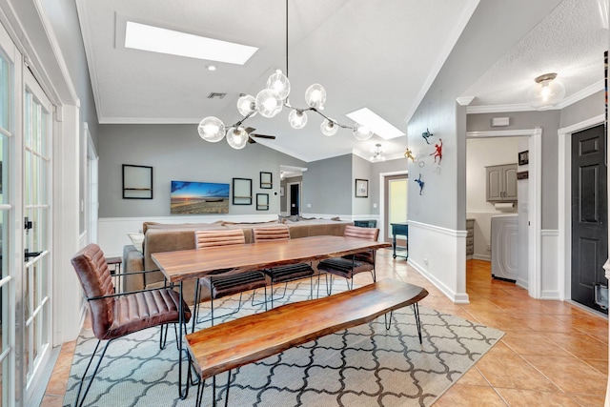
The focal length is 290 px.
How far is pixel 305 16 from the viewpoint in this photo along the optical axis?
2.92 meters

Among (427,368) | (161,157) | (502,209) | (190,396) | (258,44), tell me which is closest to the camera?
(190,396)

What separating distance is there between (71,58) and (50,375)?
2155 millimetres

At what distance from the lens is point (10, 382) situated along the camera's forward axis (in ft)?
4.19

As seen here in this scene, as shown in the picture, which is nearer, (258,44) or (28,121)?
(28,121)

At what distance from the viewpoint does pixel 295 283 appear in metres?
3.99

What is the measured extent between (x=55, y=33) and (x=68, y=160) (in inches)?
39.3

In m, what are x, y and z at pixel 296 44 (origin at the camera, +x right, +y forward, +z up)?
(-0.10, 3.49, 1.94)

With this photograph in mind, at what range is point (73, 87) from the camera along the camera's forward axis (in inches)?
83.8

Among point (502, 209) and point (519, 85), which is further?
point (502, 209)

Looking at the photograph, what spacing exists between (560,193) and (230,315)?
3805mm

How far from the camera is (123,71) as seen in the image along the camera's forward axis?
12.3ft

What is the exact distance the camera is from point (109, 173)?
19.4 ft

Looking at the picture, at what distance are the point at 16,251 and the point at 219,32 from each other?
8.76ft

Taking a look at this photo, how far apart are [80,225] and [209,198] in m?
4.50

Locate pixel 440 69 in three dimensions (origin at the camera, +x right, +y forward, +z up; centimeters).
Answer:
(167, 352, 165)

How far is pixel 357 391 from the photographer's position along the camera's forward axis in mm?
1679

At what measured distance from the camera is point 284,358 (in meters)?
2.03

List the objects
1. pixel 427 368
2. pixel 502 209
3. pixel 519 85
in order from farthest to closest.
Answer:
pixel 502 209 > pixel 519 85 > pixel 427 368

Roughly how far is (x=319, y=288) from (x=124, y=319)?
252 cm

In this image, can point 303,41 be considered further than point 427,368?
Yes

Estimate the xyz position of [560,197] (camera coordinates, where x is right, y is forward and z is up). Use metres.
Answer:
(2.86, 3.20, 0.06)

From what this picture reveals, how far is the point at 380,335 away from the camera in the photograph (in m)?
2.37
